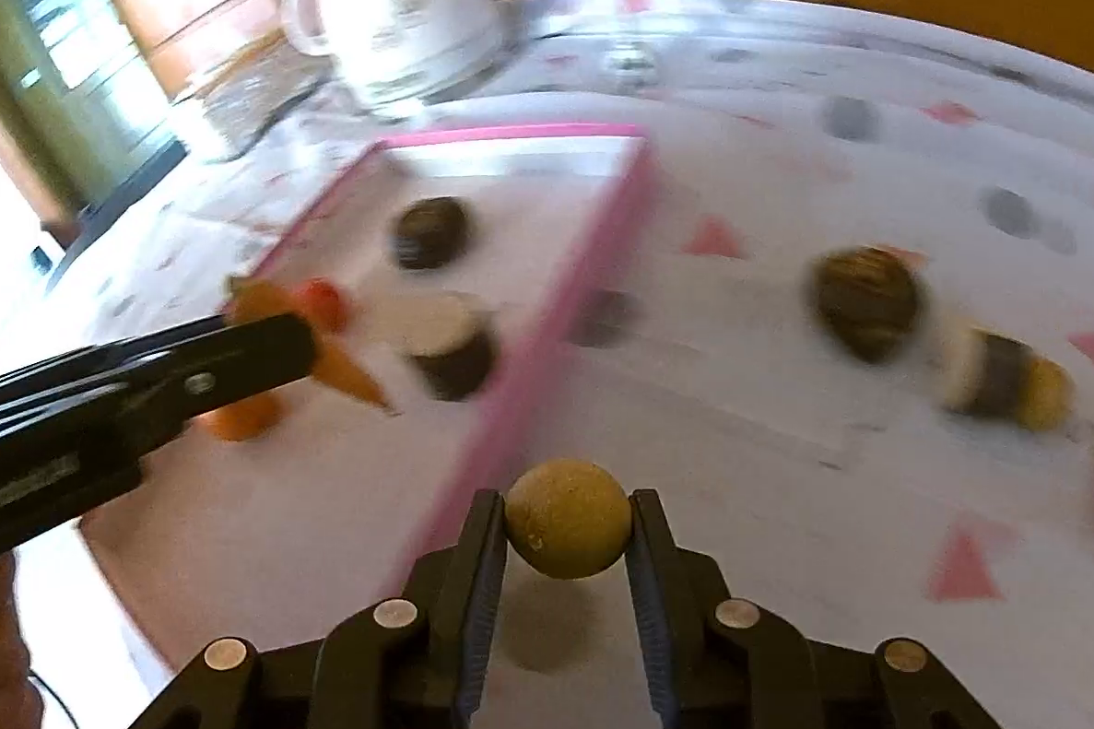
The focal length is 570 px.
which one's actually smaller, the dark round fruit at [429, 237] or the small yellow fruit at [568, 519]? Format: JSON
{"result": "small yellow fruit"}
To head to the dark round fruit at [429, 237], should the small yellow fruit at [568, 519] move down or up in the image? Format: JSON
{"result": "up"}
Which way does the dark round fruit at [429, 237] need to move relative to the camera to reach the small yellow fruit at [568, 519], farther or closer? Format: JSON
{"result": "closer"}
